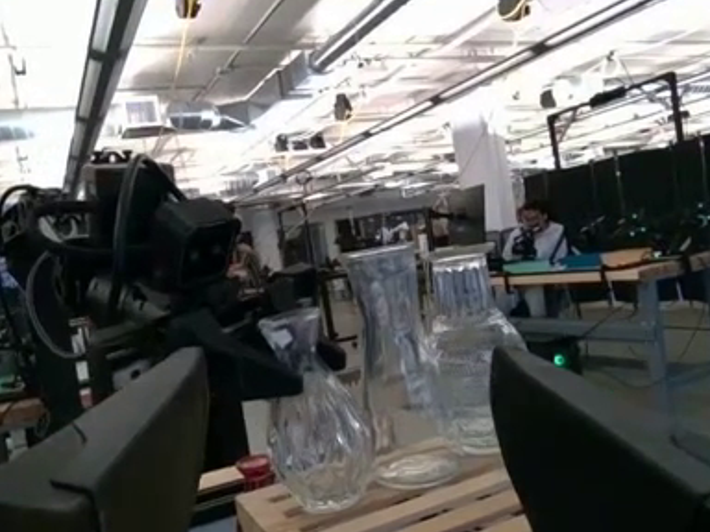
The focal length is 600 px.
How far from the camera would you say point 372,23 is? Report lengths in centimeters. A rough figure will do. 415 cm
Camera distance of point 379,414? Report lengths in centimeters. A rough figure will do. 37 cm
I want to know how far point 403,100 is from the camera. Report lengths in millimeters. 5401 mm
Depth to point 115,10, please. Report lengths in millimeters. 2973 mm
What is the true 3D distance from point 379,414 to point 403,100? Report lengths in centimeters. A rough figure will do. 528 cm
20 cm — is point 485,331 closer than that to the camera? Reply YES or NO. NO
